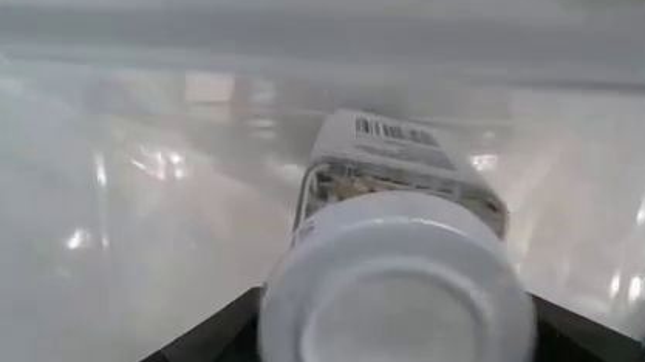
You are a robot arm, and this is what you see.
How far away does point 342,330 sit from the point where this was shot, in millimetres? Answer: 82 mm
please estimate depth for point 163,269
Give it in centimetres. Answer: 20.9 cm
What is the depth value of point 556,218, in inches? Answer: 7.6 in
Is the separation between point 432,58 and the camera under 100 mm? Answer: no
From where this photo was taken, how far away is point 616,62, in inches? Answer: 6.9 in
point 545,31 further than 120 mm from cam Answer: yes
